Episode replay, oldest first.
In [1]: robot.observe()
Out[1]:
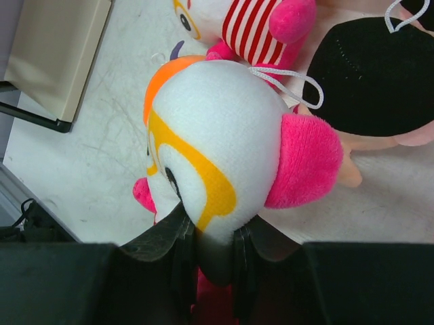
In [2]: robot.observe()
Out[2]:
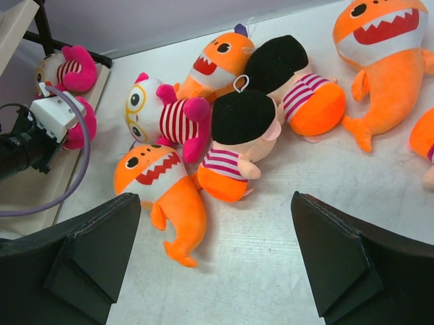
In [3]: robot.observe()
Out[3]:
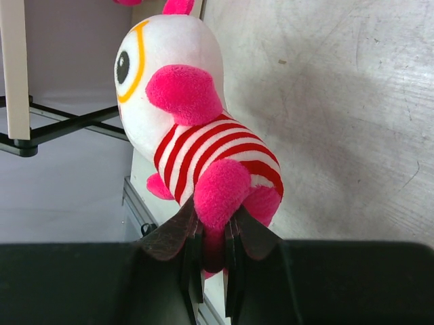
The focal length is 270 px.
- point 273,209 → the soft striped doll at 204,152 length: 4.7cm
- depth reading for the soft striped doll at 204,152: 13.8cm
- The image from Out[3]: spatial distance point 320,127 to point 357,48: 6.9cm
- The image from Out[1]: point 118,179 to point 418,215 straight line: 41.5cm
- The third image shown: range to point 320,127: 23.9cm
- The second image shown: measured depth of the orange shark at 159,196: 41.7cm
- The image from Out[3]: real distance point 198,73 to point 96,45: 50.4cm
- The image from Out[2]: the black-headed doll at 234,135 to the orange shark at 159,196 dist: 15.2cm
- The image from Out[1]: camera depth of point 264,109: 10.4cm
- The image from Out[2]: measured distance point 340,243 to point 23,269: 9.3cm
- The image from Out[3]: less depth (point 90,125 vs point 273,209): Point 273,209
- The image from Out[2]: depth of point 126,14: 66.2cm
